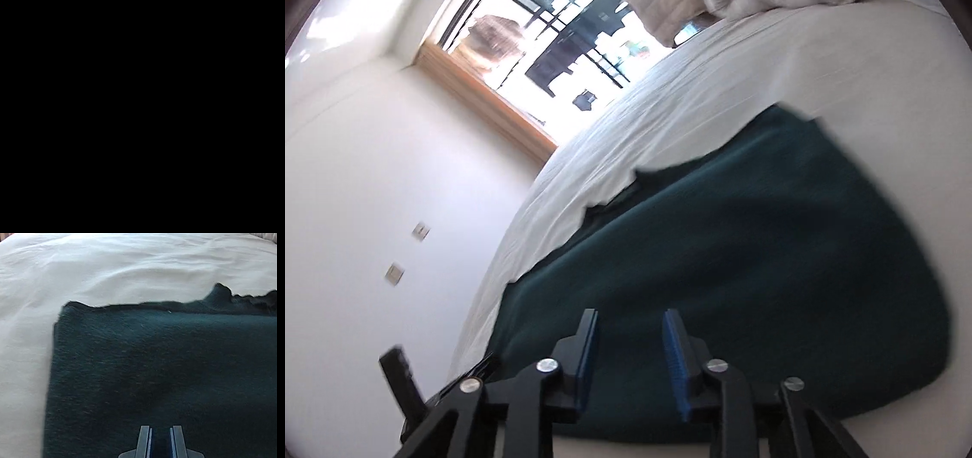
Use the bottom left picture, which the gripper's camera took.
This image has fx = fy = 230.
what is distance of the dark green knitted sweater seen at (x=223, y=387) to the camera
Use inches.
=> About 6.5 in from the camera.
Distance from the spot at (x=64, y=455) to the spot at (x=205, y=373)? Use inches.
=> Somewhere around 4.7 in.
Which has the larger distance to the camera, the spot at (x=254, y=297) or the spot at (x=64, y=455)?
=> The spot at (x=254, y=297) is the farther one.
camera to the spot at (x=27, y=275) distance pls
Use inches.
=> Somewhere near 15.3 in.
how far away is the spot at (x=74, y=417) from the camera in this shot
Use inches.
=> It's about 5.6 in away.
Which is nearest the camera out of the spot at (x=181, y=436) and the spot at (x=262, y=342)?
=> I'd say the spot at (x=181, y=436).
